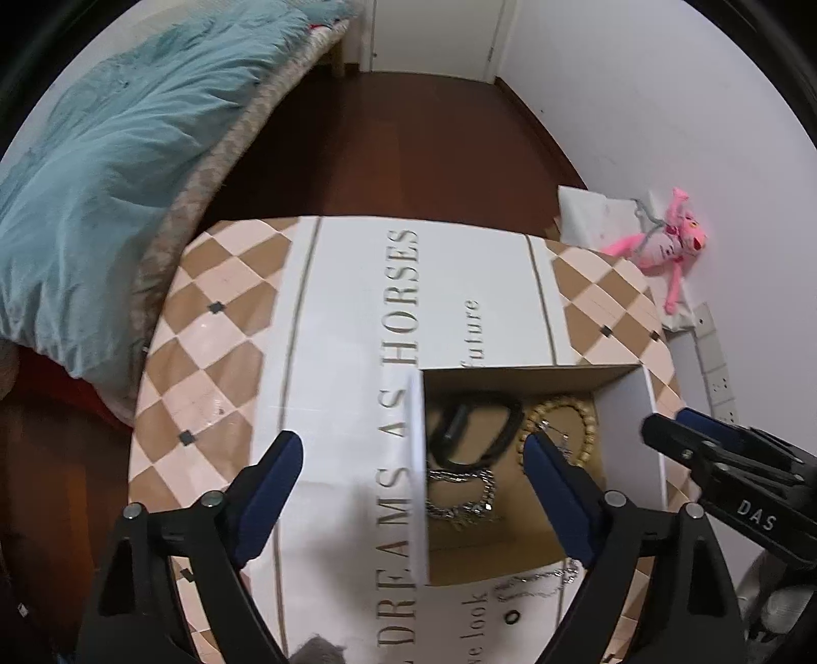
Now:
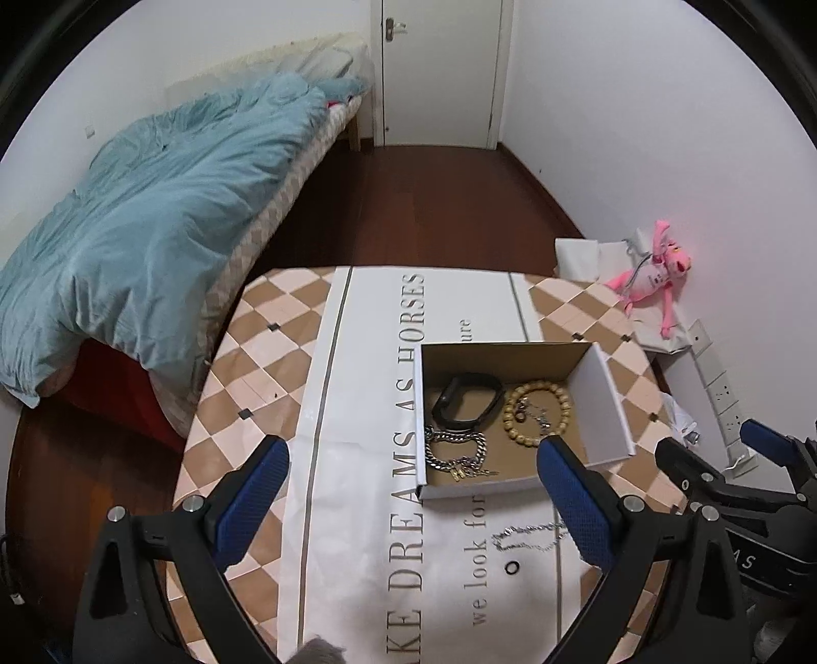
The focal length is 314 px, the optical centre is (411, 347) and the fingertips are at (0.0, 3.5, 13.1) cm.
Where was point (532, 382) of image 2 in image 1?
[555, 399]
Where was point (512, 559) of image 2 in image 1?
[512, 609]
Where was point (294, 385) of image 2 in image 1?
[244, 396]
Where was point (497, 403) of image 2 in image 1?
[510, 426]
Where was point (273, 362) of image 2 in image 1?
[216, 362]
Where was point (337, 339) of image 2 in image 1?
[299, 326]
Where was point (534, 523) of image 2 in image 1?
[540, 571]
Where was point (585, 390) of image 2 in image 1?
[617, 413]
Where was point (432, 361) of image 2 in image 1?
[438, 385]
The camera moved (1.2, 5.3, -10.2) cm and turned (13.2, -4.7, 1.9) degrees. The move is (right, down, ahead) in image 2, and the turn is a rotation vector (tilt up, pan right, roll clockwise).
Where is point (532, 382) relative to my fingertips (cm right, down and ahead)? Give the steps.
Match in image 1: (555, 399)
Lens distortion: small
Corrected for the turn = (555, 399) rotated by (-13.2, 4.7, -1.9) degrees = (602, 476)
Shift in y = 476 − 382 = 94 px
Pixels from centre = 476 − 347 = 129 px
Depth = (focal length × move down − pixels from centre × move ahead) / shift = (314 × 5.3 − 129 × (-10.2)) / 94 = (1664.2 − (-1315.8)) / 94 = 2980 / 94 = 31.7 cm
Right of the camera ≈ 13.0 cm
Down from the camera ≈ 3.8 cm
From the fingertips = (right, down, depth) − fingertips = (13.0, 3.8, 31.7) − (0.0, 3.5, 13.1) = (13.0, 0.3, 18.6) cm
Between the fingers? no
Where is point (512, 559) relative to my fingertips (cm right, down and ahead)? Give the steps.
Match in image 1: (512, 609)
Lens distortion: too large to triangulate
Estimated depth ≈ 21.7 cm
Right of the camera ≈ 8.8 cm
Down from the camera ≈ 18.5 cm
From the fingertips = (right, down, depth) − fingertips = (8.8, 18.5, 21.7) − (0.0, 3.5, 13.1) = (8.8, 15.0, 8.6) cm
Between the fingers? no
